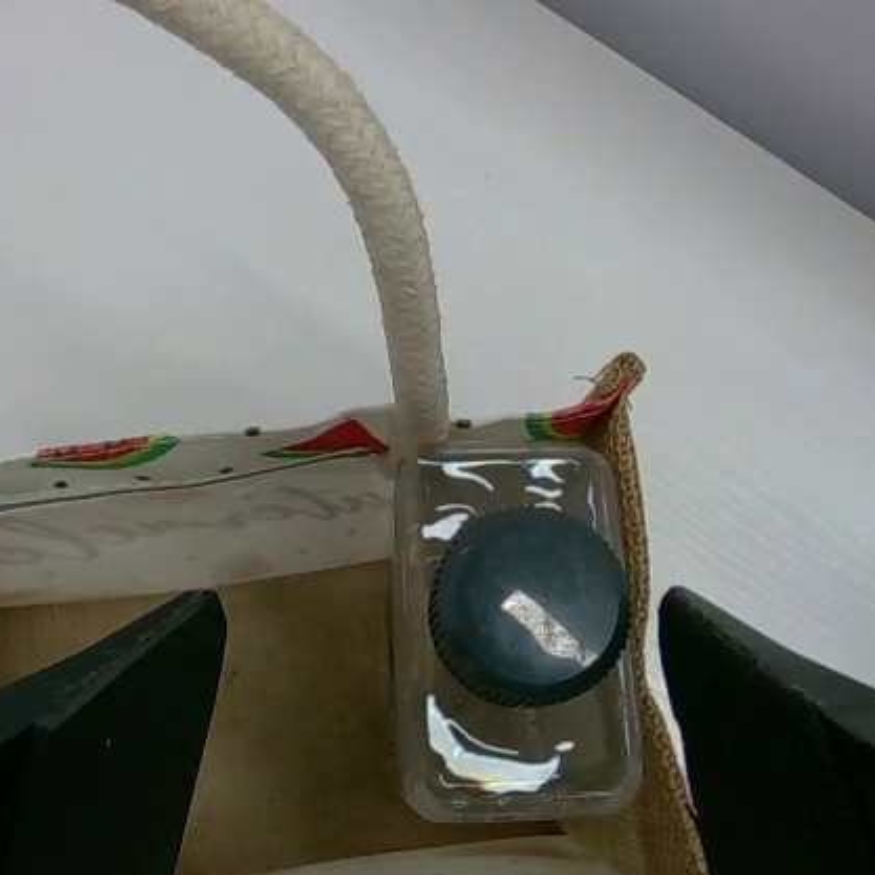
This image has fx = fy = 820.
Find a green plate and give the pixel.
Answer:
Not found
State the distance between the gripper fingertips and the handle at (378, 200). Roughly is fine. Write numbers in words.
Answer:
Seventy-one millimetres
